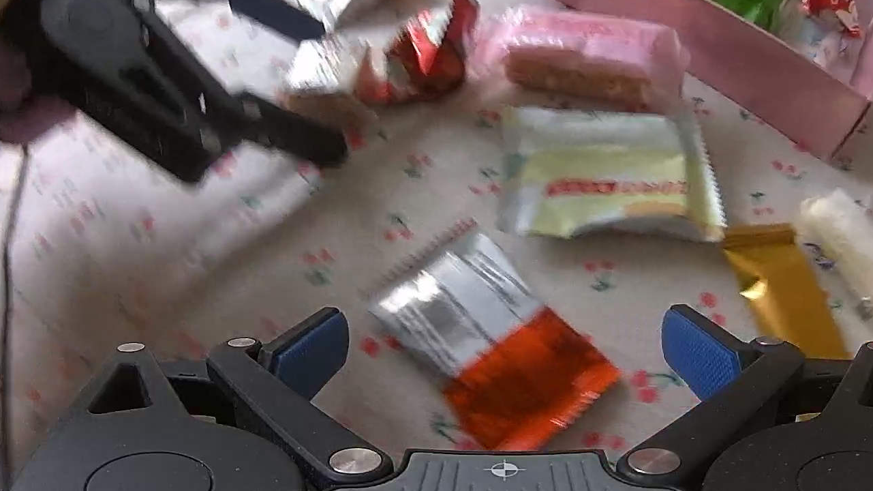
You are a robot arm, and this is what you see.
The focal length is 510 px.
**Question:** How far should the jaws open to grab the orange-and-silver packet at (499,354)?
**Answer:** Approximately 4.3cm.

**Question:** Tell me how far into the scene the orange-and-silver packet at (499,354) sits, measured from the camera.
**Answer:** Approximately 15.2cm.

